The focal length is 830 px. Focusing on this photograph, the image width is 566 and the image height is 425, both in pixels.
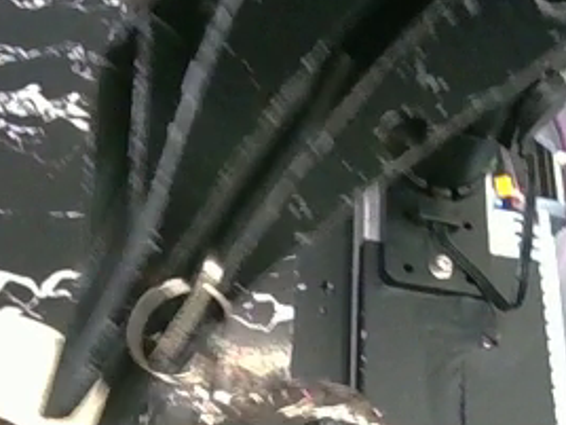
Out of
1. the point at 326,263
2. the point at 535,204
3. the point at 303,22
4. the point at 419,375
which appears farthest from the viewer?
the point at 535,204

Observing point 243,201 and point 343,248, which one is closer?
point 243,201

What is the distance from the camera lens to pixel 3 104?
52.2 cm

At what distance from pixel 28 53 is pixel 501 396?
1.210 feet

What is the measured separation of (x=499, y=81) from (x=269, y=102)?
0.04 meters

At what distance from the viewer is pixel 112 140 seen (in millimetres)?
173

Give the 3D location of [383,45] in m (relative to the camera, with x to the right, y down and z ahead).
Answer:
(0.015, -0.026, 0.134)

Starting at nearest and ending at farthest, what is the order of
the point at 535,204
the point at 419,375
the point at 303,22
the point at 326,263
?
the point at 303,22 → the point at 419,375 → the point at 326,263 → the point at 535,204

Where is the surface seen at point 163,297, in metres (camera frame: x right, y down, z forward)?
(-0.021, 0.015, 0.142)

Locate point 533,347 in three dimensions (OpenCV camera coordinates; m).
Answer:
(0.152, 0.083, 0.501)

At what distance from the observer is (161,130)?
155 millimetres

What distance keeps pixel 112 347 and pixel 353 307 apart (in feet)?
1.20

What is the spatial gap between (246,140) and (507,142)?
0.36m

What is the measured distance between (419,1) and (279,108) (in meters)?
0.03

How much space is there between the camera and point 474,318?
50.4 cm

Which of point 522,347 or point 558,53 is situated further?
point 522,347

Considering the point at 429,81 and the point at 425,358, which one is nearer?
the point at 429,81

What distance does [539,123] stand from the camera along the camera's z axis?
0.45m

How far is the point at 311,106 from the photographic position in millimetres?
136

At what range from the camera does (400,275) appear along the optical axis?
1.650ft

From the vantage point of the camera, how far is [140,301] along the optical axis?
5.57 inches

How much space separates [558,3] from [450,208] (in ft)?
1.38

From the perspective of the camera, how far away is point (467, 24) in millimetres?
126
